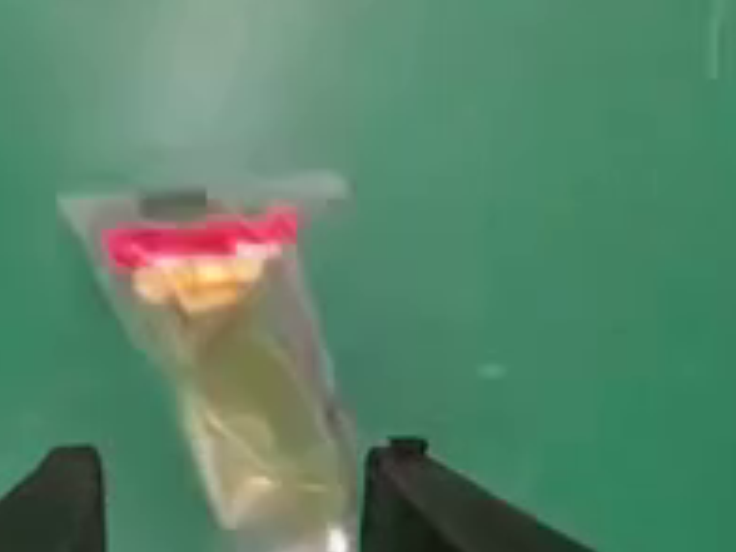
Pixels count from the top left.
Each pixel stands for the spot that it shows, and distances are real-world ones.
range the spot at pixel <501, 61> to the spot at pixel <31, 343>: 8.0 centimeters
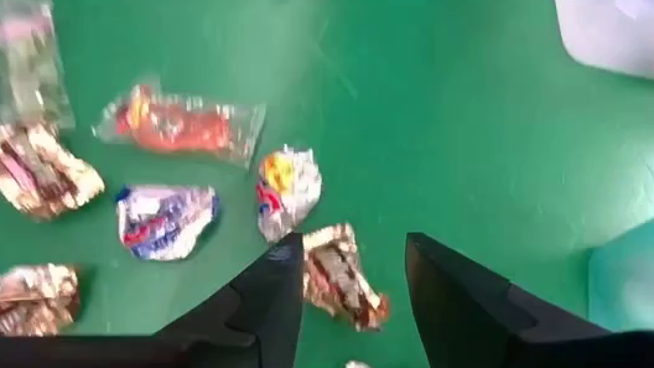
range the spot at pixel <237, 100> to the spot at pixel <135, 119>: 4.9 centimeters
